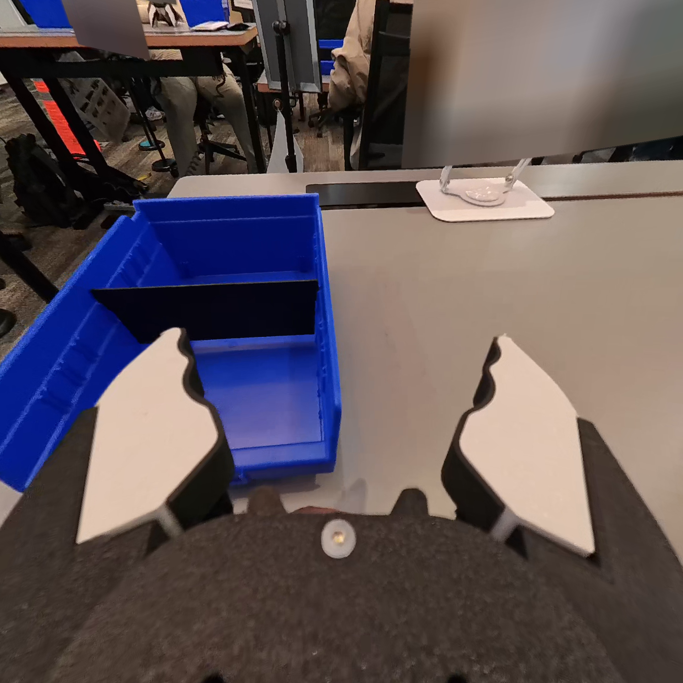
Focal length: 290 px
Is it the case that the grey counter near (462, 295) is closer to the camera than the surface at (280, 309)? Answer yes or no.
no

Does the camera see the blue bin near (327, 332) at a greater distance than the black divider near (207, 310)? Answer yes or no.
no

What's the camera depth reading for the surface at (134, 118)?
3272 mm

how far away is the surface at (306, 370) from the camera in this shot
300 mm

